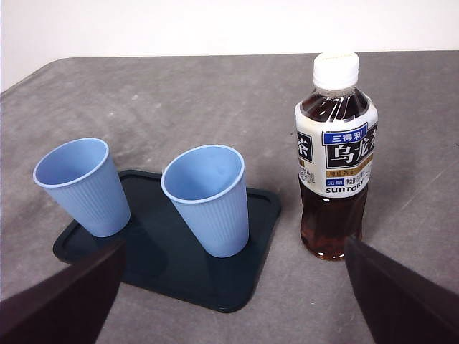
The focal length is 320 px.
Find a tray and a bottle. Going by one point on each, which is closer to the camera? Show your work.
Tray: pixel (168, 263), depth: about 36.8 cm
Bottle: pixel (337, 120), depth: about 23.0 cm
Compare the depths: 23.0 < 36.8
Answer: bottle
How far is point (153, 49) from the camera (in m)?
0.82
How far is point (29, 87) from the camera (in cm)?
83.2
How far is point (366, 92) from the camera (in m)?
0.55
